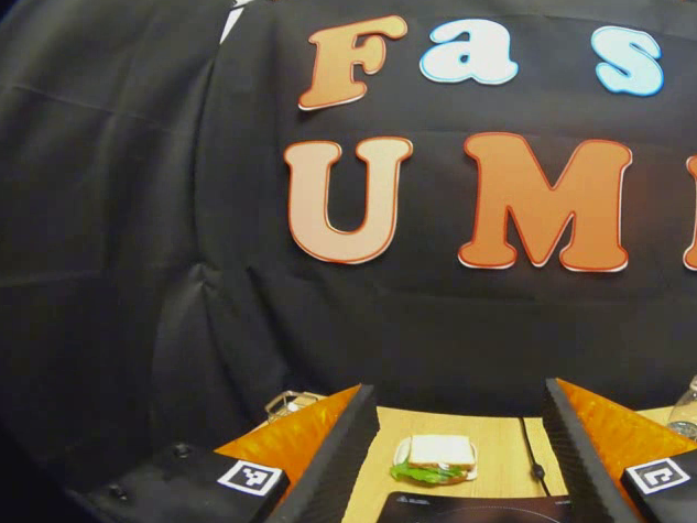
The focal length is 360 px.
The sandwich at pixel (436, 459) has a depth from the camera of 46.9 cm.
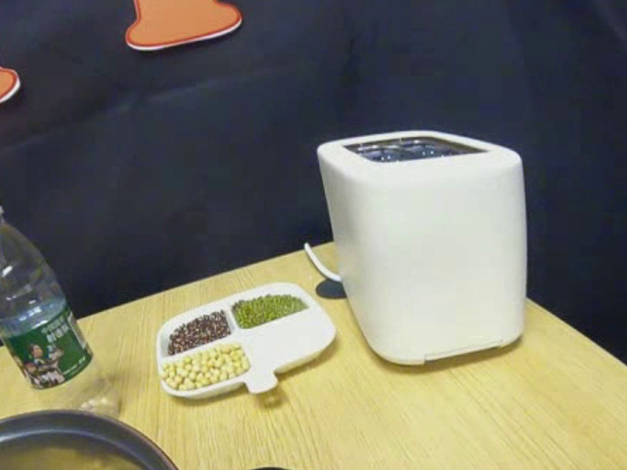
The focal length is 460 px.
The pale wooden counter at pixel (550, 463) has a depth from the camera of 19.6 cm.
